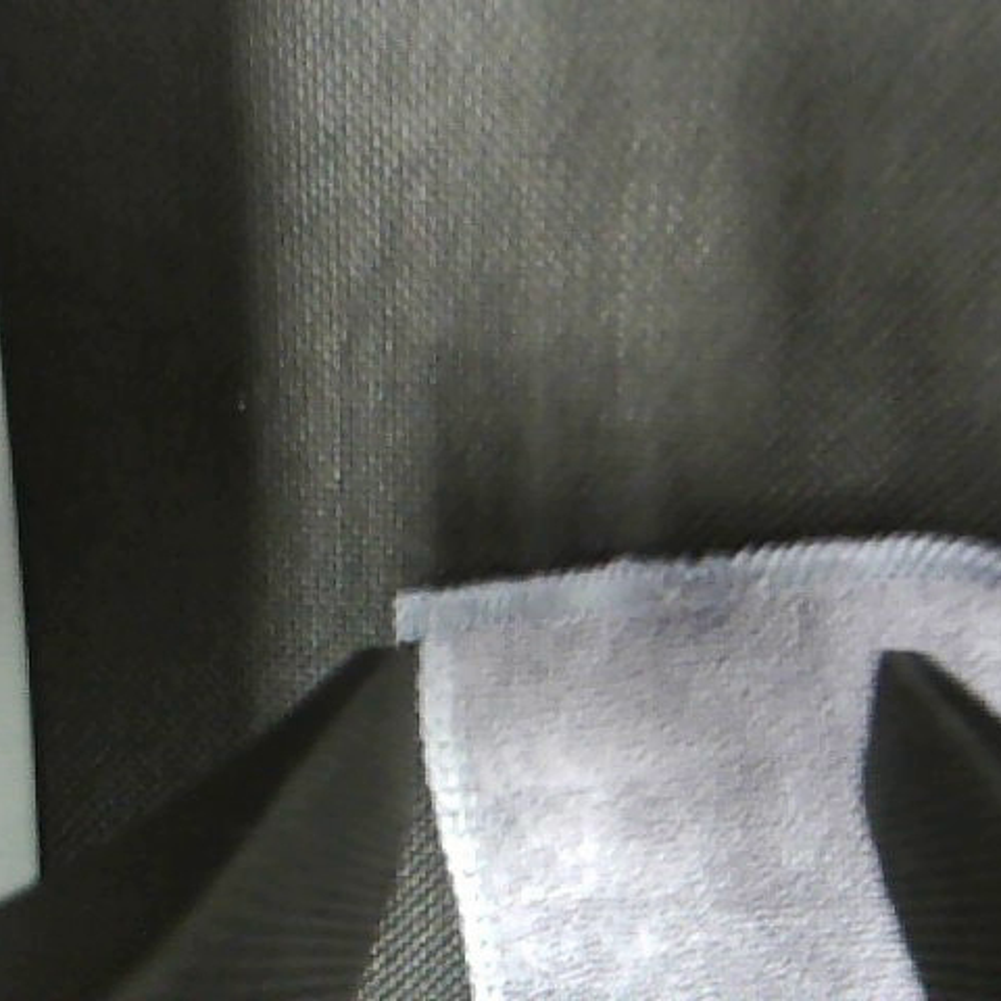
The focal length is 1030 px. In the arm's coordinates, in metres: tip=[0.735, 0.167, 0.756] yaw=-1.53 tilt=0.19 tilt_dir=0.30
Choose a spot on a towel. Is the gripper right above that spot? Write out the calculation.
Towel: at (649, 728)
Going straight down, the gripper lands at: (647, 641)
Gap right in the picture ~ 0.000 m
Gap up in the picture ~ -0.013 m
Picture right, in the arm's axes = (cos(yaw), sin(yaw)) = (cos(-1.53), sin(-1.53)) = (0.041, -0.999)
Picture up, in the arm's axes = (-sin(yaw), cos(yaw)) = (0.999, 0.041)
Move = gap right * picture right + gap up * picture up = 0.000 * (0.041, -0.999) + (-0.013) * (0.999, 0.041) = (-0.013, -0.001) m
Goal = tip + move = (0.735, 0.167) + (-0.013, -0.001) = (0.722, 0.166) m
Length of the move = sqrt((-0.013)**2 + (-0.001)**2) = 0.013 m
Lined up (within 0.02 m)? 0.013 < 0.02, so yes
